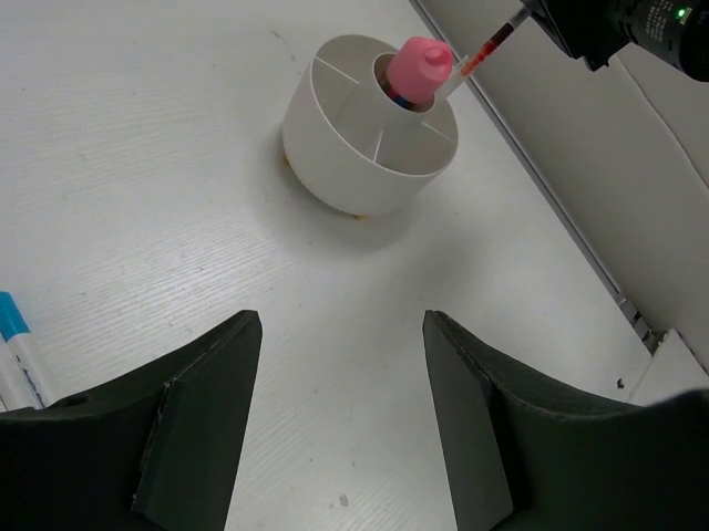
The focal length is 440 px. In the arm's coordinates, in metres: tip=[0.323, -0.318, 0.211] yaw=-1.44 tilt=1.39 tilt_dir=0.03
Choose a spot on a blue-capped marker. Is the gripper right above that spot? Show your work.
Blue-capped marker: at (26, 353)
Where the gripper would land: (223, 408)
Error right in the picture ≈ -0.121 m
Error up in the picture ≈ 0.021 m
Picture right, in the arm's axes = (cos(yaw), sin(yaw)) = (cos(-1.44), sin(-1.44)) = (0.130, -0.991)
Picture up, in the arm's axes = (-sin(yaw), cos(yaw)) = (0.991, 0.130)
Move = error right × picture right + error up × picture up = -0.121 × (0.130, -0.991) + 0.021 × (0.991, 0.130) = (0.005, 0.123) m
New position = tip + move = (0.323, -0.318) + (0.005, 0.123) = (0.328, -0.195) m
Length of the move = √(0.005² + 0.123²) = 0.123 m
Lined up (within 0.02 m)? 0.123 ≥ 0.02, so no
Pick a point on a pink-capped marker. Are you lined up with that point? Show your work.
Pink-capped marker: at (422, 65)
Where the gripper would land: (223, 408)
Error right in the picture ≈ 0.083 m
Error up in the picture ≈ 0.226 m
Picture right, in the arm's axes = (cos(yaw), sin(yaw)) = (cos(-1.44), sin(-1.44)) = (0.130, -0.991)
Picture up, in the arm's axes = (-sin(yaw), cos(yaw)) = (0.991, 0.130)
Move = error right × picture right + error up × picture up = 0.083 × (0.130, -0.991) + 0.226 × (0.991, 0.130) = (0.235, -0.053) m
New position = tip + move = (0.323, -0.318) + (0.235, -0.053) = (0.558, -0.371) m
Length of the move = √(0.235² + (-0.053)²) = 0.241 m
Lined up (within 0.02 m)? 0.241 ≥ 0.02, so no
